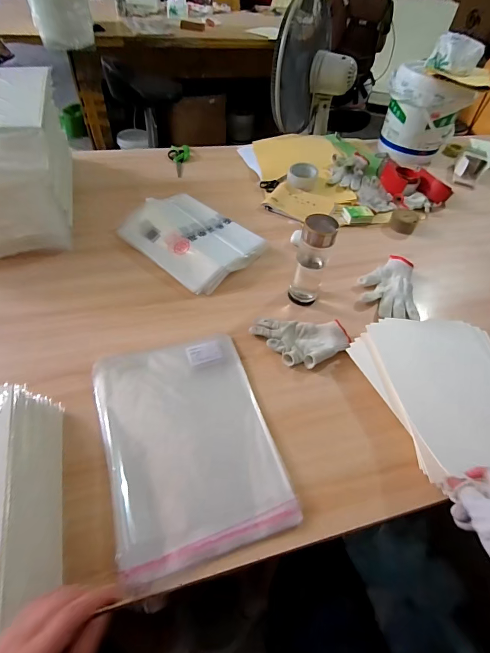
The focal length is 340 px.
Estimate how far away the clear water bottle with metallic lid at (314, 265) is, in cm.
69.0
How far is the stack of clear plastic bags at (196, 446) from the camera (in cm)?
53.6
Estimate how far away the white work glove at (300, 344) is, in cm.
65.8
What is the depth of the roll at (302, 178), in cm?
101.9
